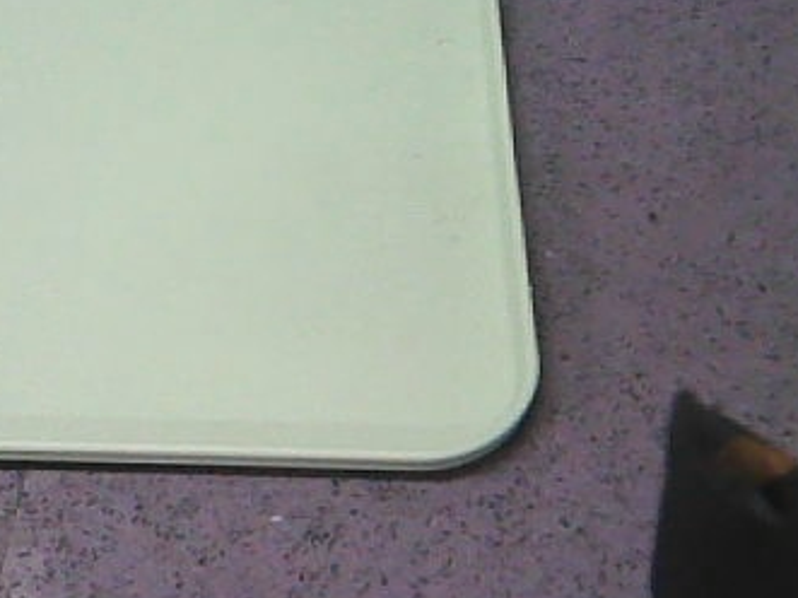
Operator: Relative to my gripper, is the green tray at x=100, y=194 on the left or the right? Use a full sentence.
Robot: With the gripper as reference, the green tray at x=100, y=194 sits to the left.
Operator: What is the projected distance from the fingertips to the green tray at x=100, y=194 along the approach direction, in centimetres? Use a full sentence.
Robot: Ignoring sideways offset, the green tray at x=100, y=194 is ahead of the fingertips along the gripper's axis by 29 centimetres.
